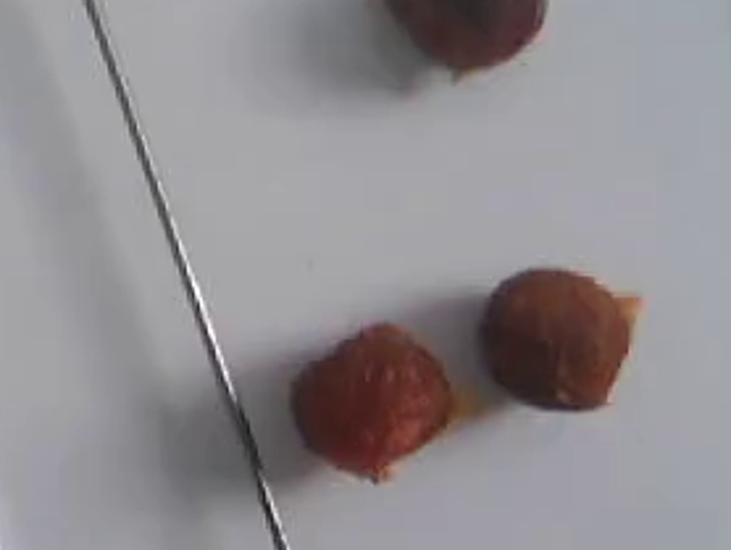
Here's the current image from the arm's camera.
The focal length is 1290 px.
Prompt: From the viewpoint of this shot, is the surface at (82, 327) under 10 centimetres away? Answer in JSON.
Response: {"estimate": false}

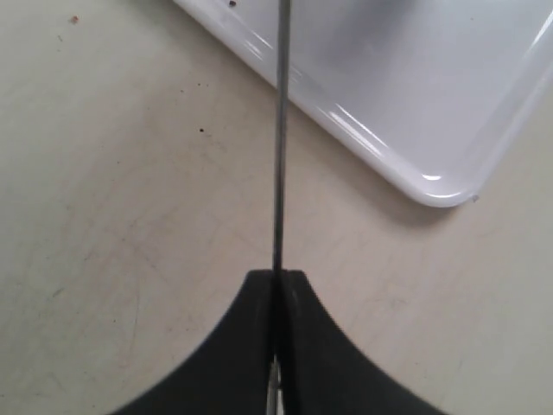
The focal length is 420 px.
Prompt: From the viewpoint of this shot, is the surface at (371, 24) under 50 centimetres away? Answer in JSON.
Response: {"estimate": true}

